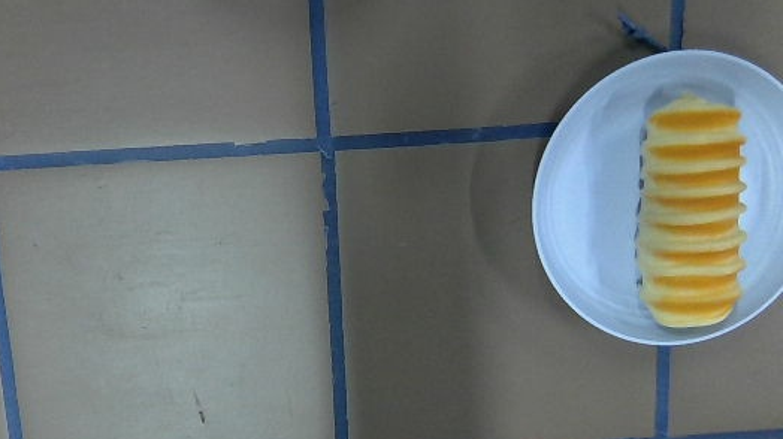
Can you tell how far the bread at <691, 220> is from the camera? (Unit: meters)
The depth is 0.446 meters.

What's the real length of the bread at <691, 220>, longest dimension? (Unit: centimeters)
Roughly 15.5 centimeters at its longest.

